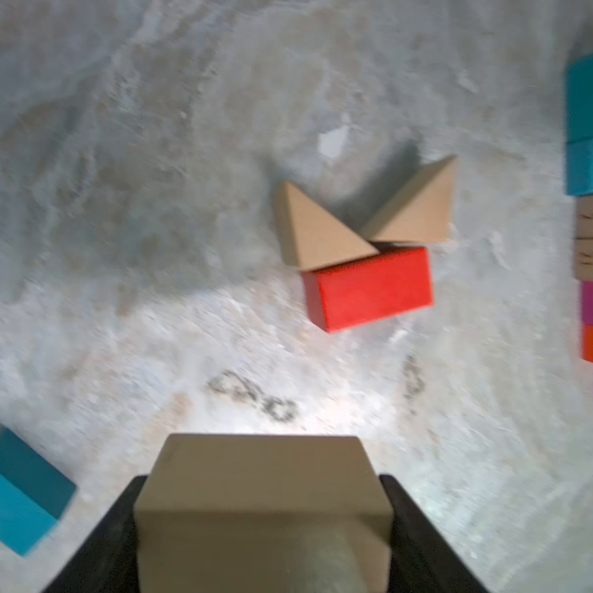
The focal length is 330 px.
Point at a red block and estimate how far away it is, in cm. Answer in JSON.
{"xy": [370, 289], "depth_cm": 16.6}
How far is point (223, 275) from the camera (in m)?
0.181
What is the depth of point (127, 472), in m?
0.188
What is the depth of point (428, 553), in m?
0.065
